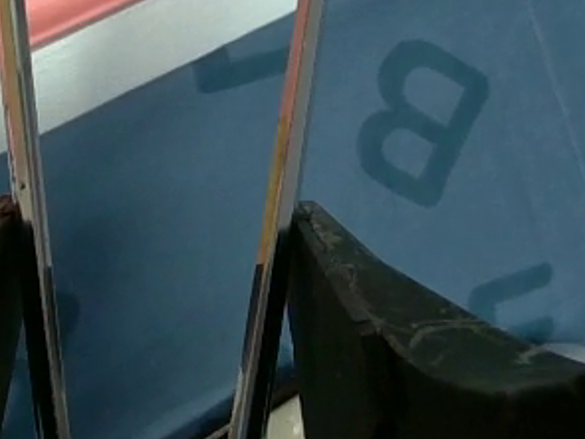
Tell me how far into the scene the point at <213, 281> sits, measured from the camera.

Roughly 27.2 centimetres.

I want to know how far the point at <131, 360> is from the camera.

About 26.4 centimetres.

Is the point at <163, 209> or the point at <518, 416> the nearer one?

The point at <518, 416> sits closer.

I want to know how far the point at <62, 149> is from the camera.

It's roughly 23.9 centimetres from the lens.

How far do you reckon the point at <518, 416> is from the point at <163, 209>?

approx 21.7 centimetres

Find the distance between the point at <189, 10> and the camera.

Its depth is about 25.3 centimetres.

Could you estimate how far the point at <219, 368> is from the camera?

The camera is 27.9 centimetres from the point at <219, 368>.

